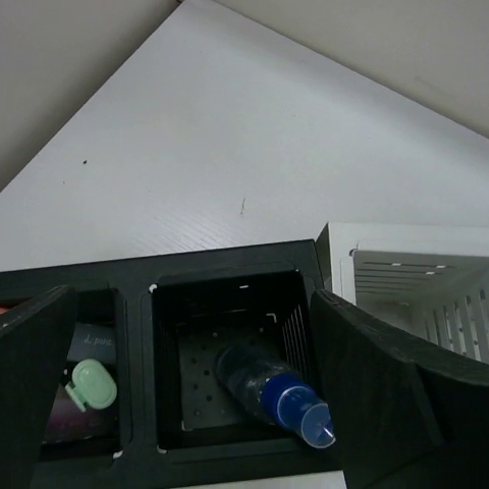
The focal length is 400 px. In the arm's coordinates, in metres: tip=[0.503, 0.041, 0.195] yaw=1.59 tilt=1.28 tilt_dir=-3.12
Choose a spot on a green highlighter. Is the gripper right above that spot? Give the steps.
Green highlighter: at (93, 387)
Where the gripper would land: (197, 355)
Error right in the picture: about -0.045 m
Error up in the picture: about -0.030 m
Picture right, in the arm's axes = (cos(yaw), sin(yaw)) = (cos(1.59), sin(1.59)) = (-0.019, 1.000)
Picture up, in the arm's axes = (-sin(yaw), cos(yaw)) = (-1.000, -0.019)
Move = error right * picture right + error up * picture up = -0.045 * (-0.019, 1.000) + (-0.030) * (-1.000, -0.019) = (0.031, -0.044) m
New position = tip + move = (0.503, 0.041) + (0.031, -0.044) = (0.534, -0.003) m
Distance to move = sqrt(0.031^2 + (-0.044)^2) = 0.054 m
Lined up (within 0.02 m)? 0.054 >= 0.02, so no
